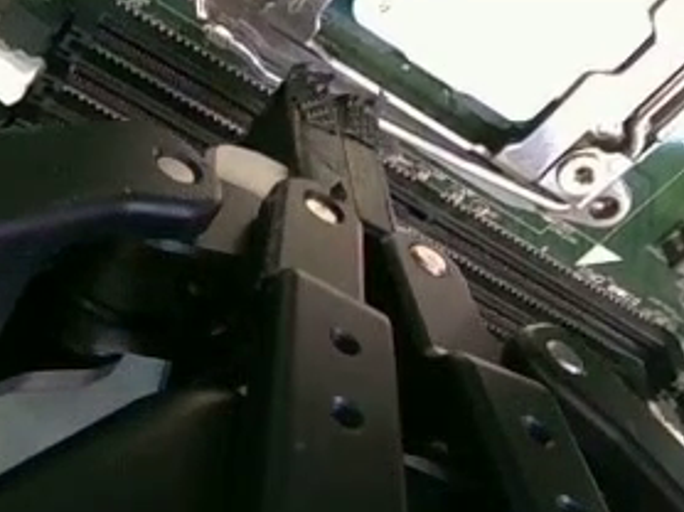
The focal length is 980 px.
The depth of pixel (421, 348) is 0.108 m.
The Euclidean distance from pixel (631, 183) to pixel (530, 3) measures 0.047 m.
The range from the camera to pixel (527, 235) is 0.192 m.
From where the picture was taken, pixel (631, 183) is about 0.185 m away.
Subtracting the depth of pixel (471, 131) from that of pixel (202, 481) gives -0.094 m.
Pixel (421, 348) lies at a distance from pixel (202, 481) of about 0.036 m.
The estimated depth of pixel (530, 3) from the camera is 0.153 m.
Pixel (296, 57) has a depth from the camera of 0.161 m.
